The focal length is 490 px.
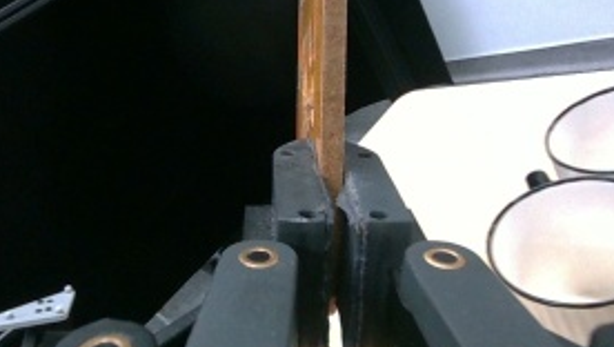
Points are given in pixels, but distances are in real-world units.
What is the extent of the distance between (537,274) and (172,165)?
1203 mm

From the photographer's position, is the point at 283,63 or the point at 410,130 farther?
the point at 283,63

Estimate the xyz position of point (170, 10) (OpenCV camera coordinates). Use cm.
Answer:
(-39.0, -46.5, 133.1)

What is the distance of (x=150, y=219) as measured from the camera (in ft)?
4.426

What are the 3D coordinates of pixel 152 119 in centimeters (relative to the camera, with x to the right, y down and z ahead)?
(-43.5, -15.3, 132.9)

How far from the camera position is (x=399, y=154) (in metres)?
0.581

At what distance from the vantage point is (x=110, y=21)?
48.57 inches

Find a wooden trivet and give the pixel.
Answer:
[321, 27]

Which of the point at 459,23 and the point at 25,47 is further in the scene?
the point at 459,23

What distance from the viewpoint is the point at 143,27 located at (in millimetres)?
1288

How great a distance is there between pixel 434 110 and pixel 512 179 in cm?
19.1

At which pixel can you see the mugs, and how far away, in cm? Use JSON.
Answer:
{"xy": [590, 245], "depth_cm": 29.0}

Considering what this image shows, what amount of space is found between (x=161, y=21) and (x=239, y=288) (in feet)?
4.557

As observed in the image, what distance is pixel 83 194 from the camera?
1.234m

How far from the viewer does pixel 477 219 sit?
434 millimetres

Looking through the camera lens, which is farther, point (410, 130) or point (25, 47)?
point (25, 47)

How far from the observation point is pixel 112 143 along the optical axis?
4.157 ft

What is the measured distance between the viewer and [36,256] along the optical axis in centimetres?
117.8

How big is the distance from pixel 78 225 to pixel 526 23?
1509 mm
